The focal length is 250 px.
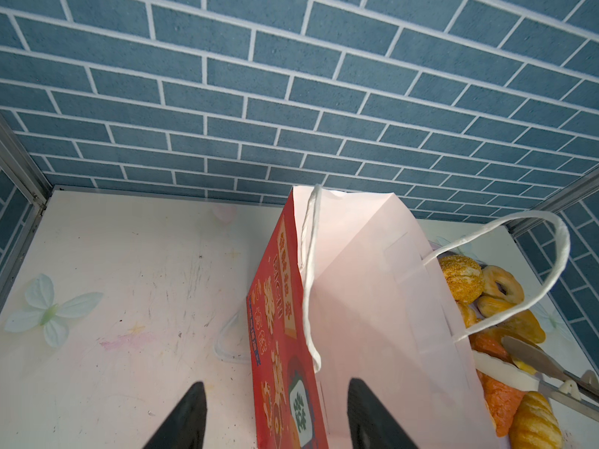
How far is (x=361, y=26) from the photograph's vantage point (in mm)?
349

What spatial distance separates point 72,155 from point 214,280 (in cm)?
32.6

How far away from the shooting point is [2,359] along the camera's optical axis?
29.4 centimetres

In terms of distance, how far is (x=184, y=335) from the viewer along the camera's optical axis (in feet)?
1.240

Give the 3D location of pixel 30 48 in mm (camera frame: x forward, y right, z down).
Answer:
(301, -336, -206)

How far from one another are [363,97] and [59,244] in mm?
554

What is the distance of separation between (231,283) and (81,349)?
237 mm

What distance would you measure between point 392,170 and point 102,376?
0.618 m

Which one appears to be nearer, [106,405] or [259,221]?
[106,405]

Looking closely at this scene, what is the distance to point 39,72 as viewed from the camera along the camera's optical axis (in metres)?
0.320

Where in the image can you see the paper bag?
(374,291)

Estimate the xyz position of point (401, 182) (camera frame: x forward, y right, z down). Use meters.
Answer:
(0.608, 0.229, -0.085)

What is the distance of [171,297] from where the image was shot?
0.404 m

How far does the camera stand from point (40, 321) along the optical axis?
33.0cm

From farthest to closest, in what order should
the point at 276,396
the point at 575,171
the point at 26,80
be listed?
the point at 575,171, the point at 26,80, the point at 276,396

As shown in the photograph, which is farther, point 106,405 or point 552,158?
point 552,158

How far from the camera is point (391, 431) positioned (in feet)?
0.217

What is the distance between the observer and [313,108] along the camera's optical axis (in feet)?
1.394
